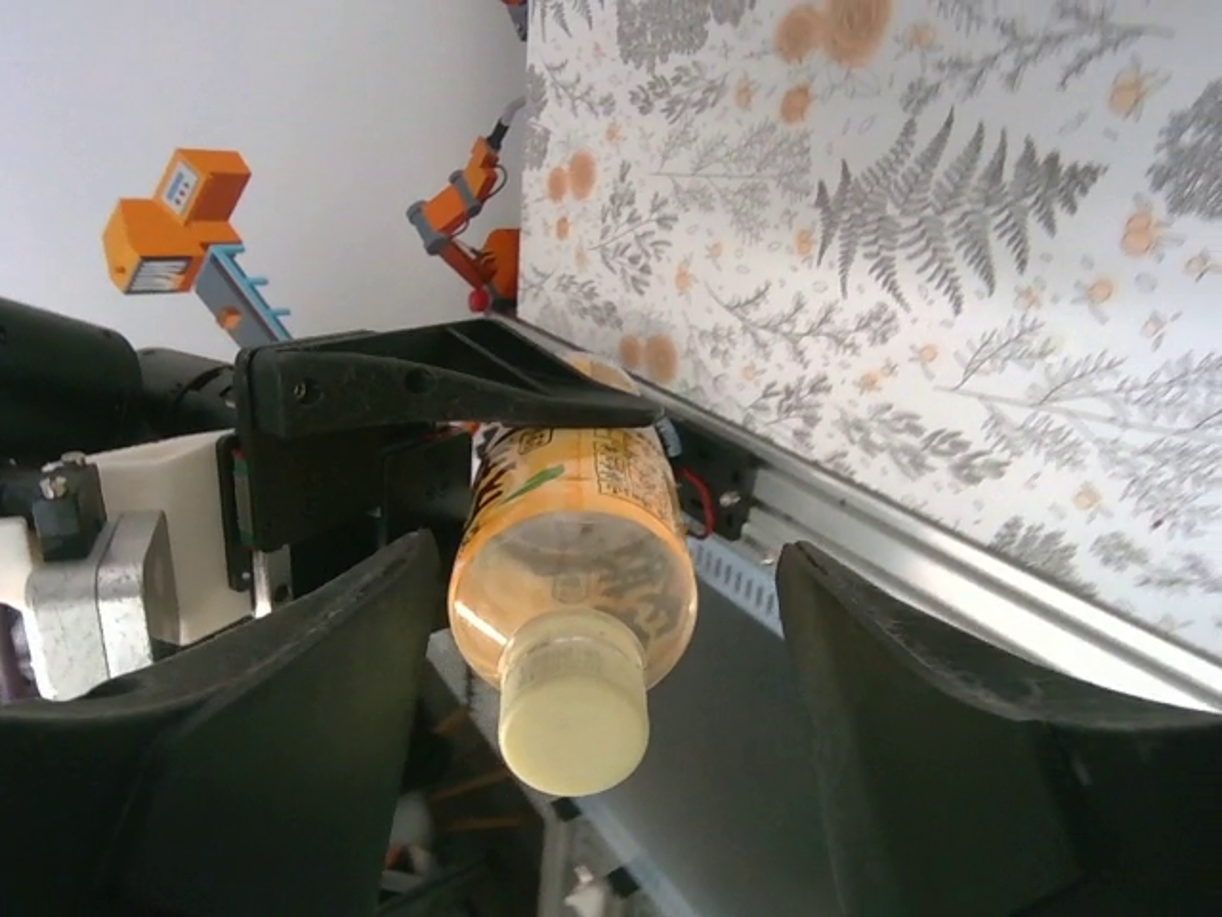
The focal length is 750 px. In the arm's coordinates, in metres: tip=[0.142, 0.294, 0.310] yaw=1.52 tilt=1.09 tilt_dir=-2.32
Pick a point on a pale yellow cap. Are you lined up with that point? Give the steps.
Pale yellow cap: pixel (575, 715)
Going straight down, the gripper lands at: (1198, 397)
Gap right in the picture ≈ 0.008 m (as if seen from straight overhead; perspective puts the point's pixel left of the landing spot)
Gap up in the picture ≈ -0.028 m
Picture right, in the arm's axes = (cos(yaw), sin(yaw)) = (cos(1.52), sin(1.52)) = (0.051, 0.999)
Picture up, in the arm's axes = (-sin(yaw), cos(yaw)) = (-0.999, 0.051)
Move = gap right · picture right + gap up · picture up = 0.008 · (0.051, 0.999) + (-0.028) · (-0.999, 0.051) = (0.028, 0.007) m
Target = tip + move = (0.142, 0.294) + (0.028, 0.007) = (0.170, 0.301) m
Distance to move = √(0.028² + 0.007²) = 0.029 m
Lined up (within 0.02 m)? 0.029 ≥ 0.02, so no
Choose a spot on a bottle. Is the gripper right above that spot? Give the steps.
Bottle: pixel (575, 574)
Going straight down, the gripper lands at: (1198, 397)
Gap right in the picture ≈ -0.023 m
Gap up in the picture ≈ -0.015 m
Picture right, in the arm's axes = (cos(yaw), sin(yaw)) = (cos(1.52), sin(1.52)) = (0.051, 0.999)
Picture up, in the arm's axes = (-sin(yaw), cos(yaw)) = (-0.999, 0.051)
Move = gap right · picture right + gap up · picture up = -0.023 · (0.051, 0.999) + (-0.015) · (-0.999, 0.051) = (0.014, -0.024) m
Target = tip + move = (0.142, 0.294) + (0.014, -0.024) = (0.156, 0.270) m
Distance to move = √(0.014² + (-0.024)²) = 0.028 m
Lined up (within 0.02 m)? 0.028 ≥ 0.02, so no
